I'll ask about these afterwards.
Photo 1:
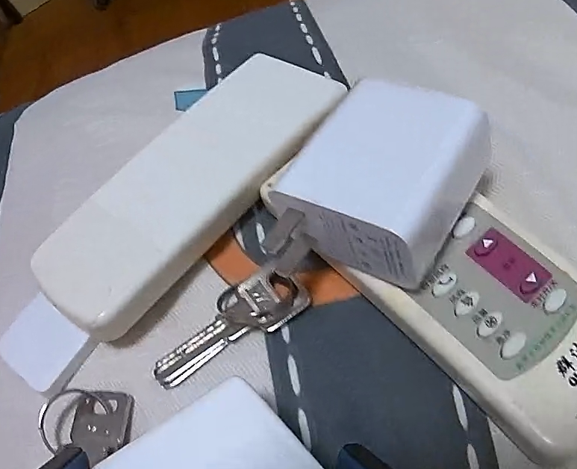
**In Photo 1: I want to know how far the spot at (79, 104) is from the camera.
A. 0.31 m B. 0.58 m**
A.

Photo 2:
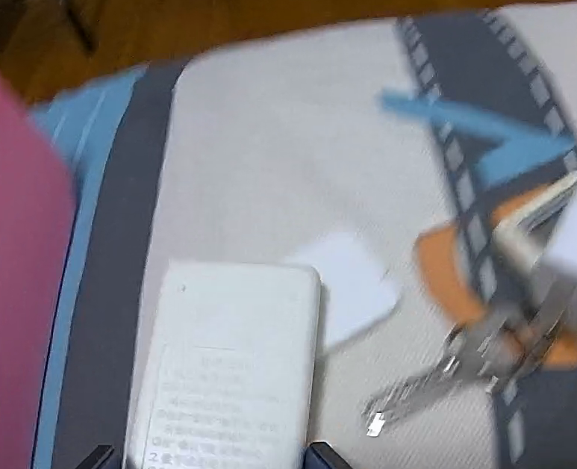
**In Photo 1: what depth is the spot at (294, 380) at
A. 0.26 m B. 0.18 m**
B.

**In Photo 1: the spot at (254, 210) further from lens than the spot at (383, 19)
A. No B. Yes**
A.

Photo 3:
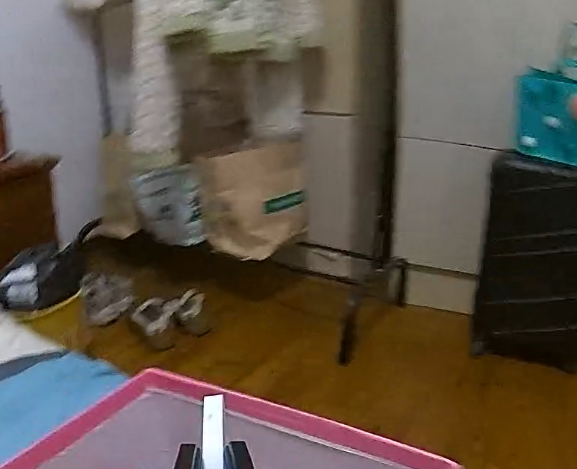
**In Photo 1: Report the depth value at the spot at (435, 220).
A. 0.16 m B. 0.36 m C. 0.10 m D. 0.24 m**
A.

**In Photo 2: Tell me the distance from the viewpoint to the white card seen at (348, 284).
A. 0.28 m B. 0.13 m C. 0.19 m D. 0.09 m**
C.

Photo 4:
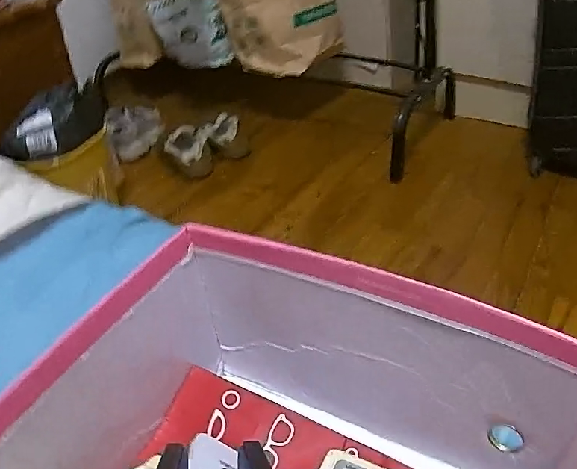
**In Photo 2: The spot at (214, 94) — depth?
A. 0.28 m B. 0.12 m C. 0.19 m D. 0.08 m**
A.

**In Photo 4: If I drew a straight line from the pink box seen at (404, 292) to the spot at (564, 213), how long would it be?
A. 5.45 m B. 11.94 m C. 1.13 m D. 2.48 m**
C.

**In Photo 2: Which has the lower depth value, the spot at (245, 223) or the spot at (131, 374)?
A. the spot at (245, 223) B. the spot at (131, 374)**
B.

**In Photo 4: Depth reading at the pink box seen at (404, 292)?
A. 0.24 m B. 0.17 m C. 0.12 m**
A.

